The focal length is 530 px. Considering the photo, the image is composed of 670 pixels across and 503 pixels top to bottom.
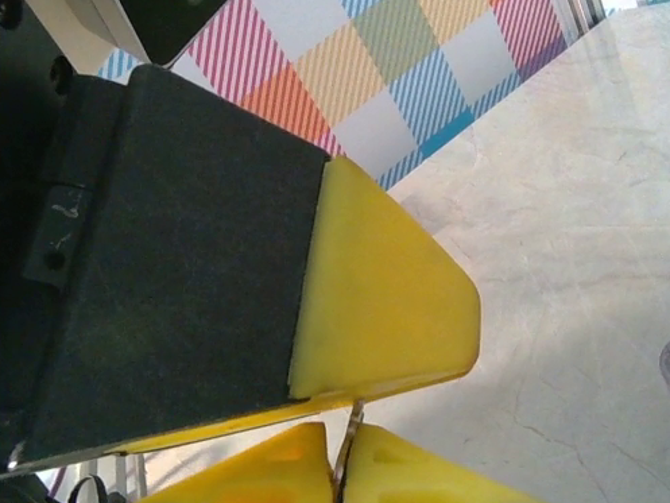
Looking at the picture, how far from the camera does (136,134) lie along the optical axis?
75mm

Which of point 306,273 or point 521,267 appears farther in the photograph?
point 521,267

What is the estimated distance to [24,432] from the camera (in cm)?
6.5

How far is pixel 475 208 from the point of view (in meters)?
0.463

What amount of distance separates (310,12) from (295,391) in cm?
58.9

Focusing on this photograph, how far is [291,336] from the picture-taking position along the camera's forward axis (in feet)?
0.227

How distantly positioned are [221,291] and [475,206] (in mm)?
421

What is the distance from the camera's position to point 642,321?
284mm

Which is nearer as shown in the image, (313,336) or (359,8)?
(313,336)

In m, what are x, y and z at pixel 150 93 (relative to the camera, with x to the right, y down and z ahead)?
(-0.027, -0.023, 0.076)

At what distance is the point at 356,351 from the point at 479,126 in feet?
1.858

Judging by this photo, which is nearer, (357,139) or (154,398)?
(154,398)

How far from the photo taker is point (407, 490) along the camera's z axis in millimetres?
71

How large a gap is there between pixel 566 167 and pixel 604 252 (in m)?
0.121

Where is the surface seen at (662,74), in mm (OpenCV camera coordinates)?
(290, -157, 469)

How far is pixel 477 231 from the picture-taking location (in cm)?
43.5

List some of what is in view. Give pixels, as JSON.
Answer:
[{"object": "key", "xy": [351, 425]}]

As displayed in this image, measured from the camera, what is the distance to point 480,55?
67.8 centimetres
